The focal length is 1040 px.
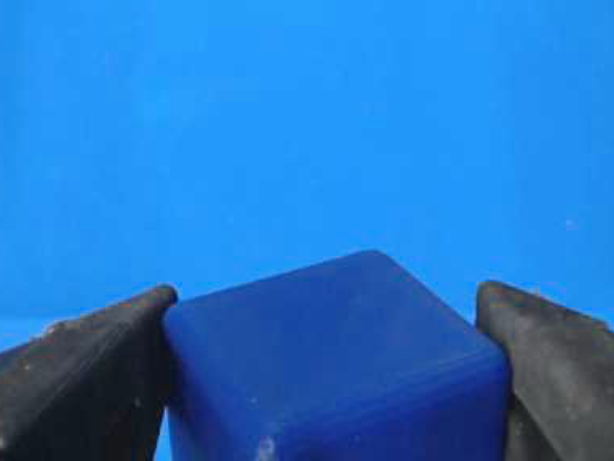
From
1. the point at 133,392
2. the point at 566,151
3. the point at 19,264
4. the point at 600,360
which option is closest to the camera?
the point at 600,360

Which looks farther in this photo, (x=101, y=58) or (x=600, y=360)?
(x=101, y=58)

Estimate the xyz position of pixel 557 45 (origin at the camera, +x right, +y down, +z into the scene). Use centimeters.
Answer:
(11.2, -8.3, 46.5)

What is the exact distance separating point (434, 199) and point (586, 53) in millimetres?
101

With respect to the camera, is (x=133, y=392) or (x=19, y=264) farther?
(x=19, y=264)

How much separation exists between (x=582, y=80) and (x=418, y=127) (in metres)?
0.080

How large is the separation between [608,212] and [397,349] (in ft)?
1.108

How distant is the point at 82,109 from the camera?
42.5cm

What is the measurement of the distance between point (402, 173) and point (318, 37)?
0.227 feet

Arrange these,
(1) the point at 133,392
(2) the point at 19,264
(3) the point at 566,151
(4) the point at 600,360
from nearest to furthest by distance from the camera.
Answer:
(4) the point at 600,360 < (1) the point at 133,392 < (2) the point at 19,264 < (3) the point at 566,151

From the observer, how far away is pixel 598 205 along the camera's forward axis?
450 mm

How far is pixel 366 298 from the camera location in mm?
148

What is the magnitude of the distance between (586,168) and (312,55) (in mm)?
129

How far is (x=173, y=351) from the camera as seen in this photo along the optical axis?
0.472ft

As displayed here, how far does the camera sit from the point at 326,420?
0.123 metres

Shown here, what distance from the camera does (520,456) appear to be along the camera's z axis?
13.0 centimetres

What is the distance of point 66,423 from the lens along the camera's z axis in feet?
0.360

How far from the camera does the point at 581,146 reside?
45.5cm

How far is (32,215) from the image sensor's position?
1.341ft

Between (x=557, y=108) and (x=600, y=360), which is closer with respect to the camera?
(x=600, y=360)

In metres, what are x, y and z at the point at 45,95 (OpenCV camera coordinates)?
(-0.105, -0.054, 0.423)

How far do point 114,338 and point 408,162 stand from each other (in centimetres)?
32.4

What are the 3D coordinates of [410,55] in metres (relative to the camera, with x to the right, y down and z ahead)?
(0.045, -0.076, 0.454)
